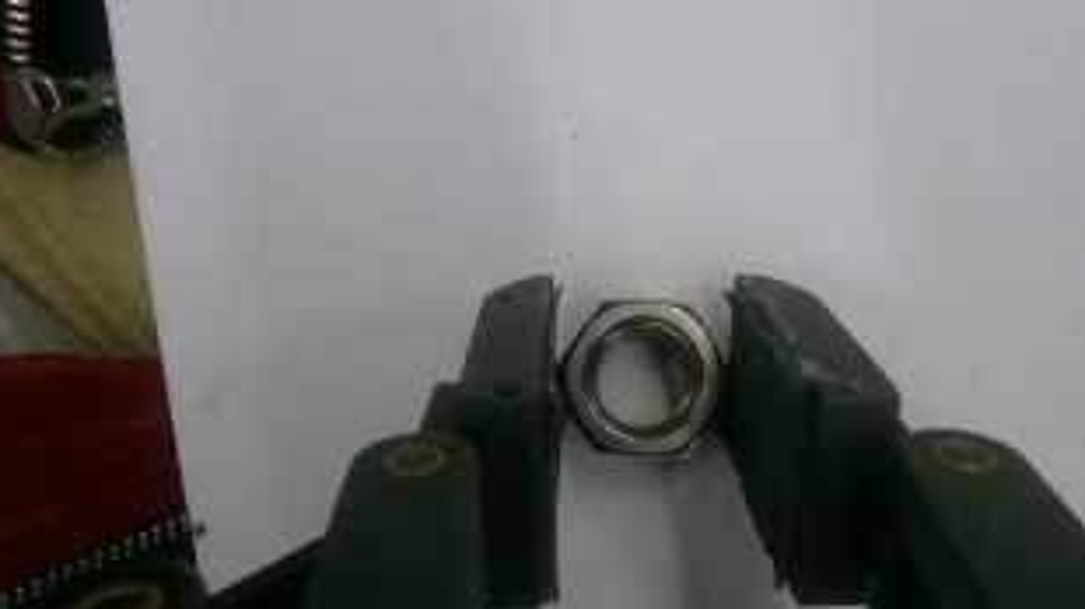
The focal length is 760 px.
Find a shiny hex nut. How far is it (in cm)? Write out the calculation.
Pixel: (656, 323)
Endpoints: (561, 379), (719, 379)
Span in pixels = 719 − 561 = 158 px
Actual span ≈ 1.8 cm
Distance = focal length × actual span ÷ span in pixels = 760 × 1.8 ÷ 158 = 8.7 cm
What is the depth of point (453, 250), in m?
0.112
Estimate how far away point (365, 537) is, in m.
0.060
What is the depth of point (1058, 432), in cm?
10.5
